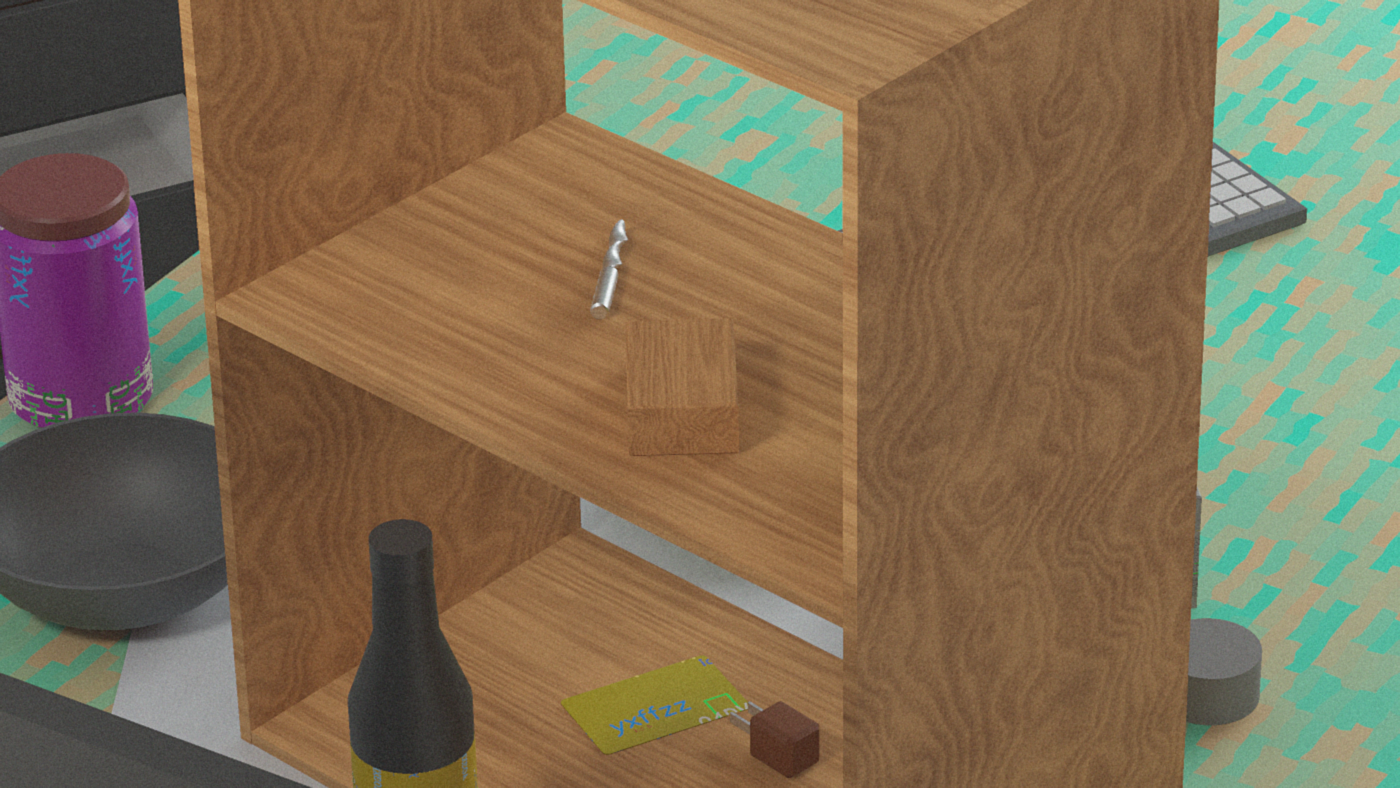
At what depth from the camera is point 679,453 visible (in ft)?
7.358

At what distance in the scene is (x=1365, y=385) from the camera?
9.147 ft

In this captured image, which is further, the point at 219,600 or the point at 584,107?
the point at 584,107

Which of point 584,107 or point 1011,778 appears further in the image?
point 584,107

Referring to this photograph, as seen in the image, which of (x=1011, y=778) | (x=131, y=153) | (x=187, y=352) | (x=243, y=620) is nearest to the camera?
(x=1011, y=778)

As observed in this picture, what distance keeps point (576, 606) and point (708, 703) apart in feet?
0.378

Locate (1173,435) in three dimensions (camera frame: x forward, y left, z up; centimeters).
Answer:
(228.0, -22.4, -2.0)

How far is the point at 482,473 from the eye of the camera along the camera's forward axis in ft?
8.459

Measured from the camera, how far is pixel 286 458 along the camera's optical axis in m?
2.451

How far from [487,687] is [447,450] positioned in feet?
0.416

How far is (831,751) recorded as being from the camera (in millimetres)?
2486

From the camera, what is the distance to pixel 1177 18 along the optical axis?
2151 millimetres

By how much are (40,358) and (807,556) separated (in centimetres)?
71.0

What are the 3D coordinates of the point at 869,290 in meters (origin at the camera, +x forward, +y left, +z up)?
(2.044, -0.072, 0.044)

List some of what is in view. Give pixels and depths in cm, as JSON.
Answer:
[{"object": "block", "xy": [682, 387], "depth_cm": 224.1}, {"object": "jar", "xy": [71, 291], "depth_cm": 271.0}]

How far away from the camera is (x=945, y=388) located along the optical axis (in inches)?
83.32

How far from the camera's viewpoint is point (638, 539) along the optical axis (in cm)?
266.6

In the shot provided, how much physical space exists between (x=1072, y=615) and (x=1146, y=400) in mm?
108
